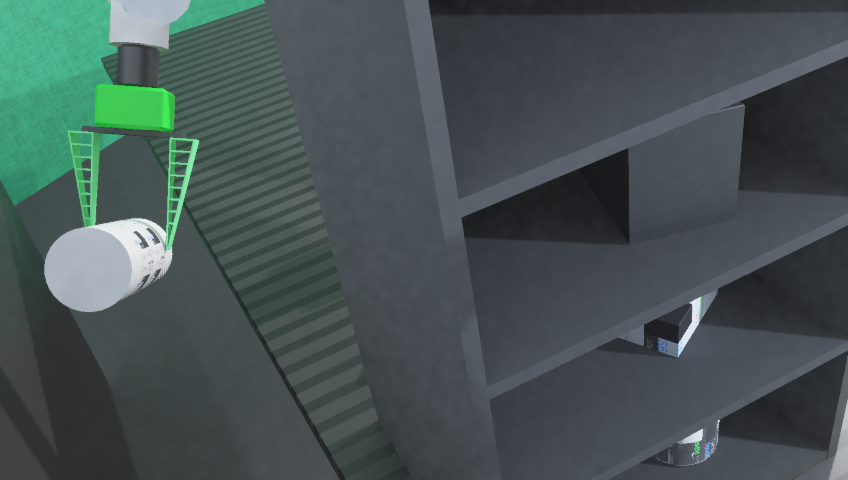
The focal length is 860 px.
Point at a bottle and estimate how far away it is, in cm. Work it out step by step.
Pixel: (106, 263)
Edge pixels: (100, 224), (116, 302)
Span in pixels = √((116 − 100)² + (302 − 224)²) = 80 px
True span ≈ 7.2 cm
Depth = focal length × true span / span in pixels = 860 × 7.2 / 80 = 77.4 cm
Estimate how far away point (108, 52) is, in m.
3.37
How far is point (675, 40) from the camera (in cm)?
57.2
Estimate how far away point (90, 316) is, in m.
2.60
